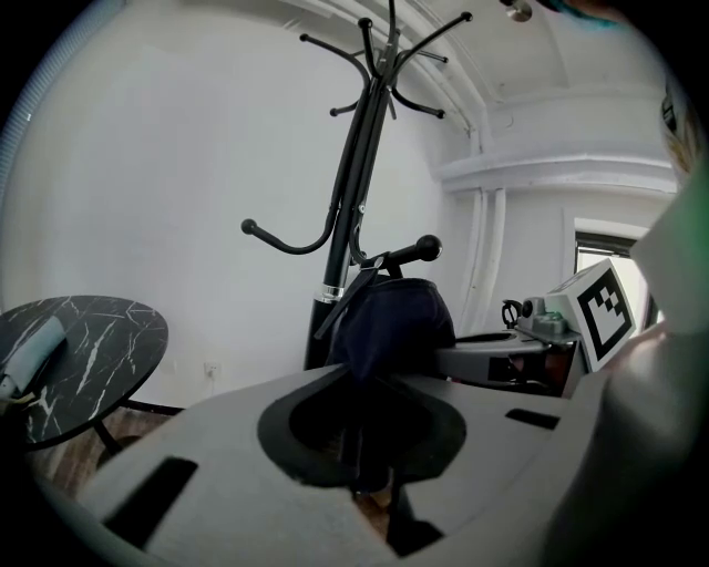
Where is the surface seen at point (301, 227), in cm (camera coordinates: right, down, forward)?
(-26.3, -27.1, 78.6)

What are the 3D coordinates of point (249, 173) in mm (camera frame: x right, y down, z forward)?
(-473, -491, 601)

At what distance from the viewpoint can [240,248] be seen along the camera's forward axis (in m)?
0.66

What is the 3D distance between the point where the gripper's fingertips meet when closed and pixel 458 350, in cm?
7.5

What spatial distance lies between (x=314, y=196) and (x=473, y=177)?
4.445 ft

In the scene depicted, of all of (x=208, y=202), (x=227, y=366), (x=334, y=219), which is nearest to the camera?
(x=334, y=219)

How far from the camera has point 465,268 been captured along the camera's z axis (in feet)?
4.07

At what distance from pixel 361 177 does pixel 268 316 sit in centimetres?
78.8

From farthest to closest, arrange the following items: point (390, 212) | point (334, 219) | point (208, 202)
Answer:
point (390, 212) → point (208, 202) → point (334, 219)

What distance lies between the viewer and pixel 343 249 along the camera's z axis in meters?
0.22

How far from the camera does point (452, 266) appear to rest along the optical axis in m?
1.46

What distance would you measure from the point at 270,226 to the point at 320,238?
0.63 metres

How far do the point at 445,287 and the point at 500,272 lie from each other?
19.63 inches

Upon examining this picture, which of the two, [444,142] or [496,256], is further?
[444,142]

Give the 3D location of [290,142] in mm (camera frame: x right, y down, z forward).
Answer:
(-318, -696, 657)

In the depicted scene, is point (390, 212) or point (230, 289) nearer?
point (230, 289)

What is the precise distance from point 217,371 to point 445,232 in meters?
2.04

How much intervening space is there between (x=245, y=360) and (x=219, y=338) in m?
0.18

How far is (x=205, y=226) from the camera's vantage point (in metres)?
0.55

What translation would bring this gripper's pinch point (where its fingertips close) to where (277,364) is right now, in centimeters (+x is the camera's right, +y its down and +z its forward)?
(-44.4, 41.4, 72.7)

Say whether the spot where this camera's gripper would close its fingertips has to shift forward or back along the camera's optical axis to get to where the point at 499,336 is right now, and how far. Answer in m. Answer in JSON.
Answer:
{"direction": "forward", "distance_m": 0.030}

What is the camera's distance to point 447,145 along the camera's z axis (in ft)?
4.26

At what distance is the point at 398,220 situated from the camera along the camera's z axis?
1.12m

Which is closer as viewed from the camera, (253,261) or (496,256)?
(253,261)

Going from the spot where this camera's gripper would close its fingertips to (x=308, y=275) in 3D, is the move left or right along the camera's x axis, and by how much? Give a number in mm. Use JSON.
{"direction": "left", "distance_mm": 250}

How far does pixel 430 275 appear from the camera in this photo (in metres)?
1.45

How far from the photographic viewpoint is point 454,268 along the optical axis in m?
1.43
